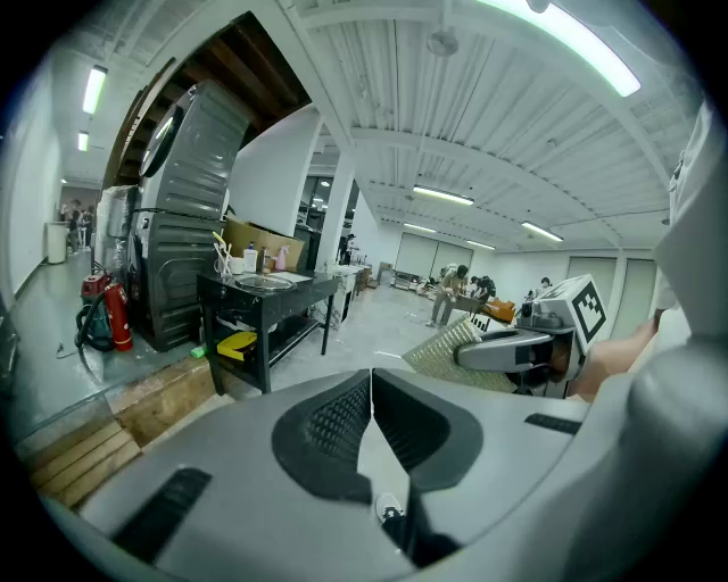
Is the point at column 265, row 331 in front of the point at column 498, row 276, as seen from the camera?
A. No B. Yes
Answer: B. Yes
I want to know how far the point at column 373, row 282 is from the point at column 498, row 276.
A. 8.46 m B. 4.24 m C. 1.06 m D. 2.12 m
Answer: B. 4.24 m
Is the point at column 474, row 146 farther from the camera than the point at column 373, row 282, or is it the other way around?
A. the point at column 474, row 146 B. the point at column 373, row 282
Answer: B. the point at column 373, row 282
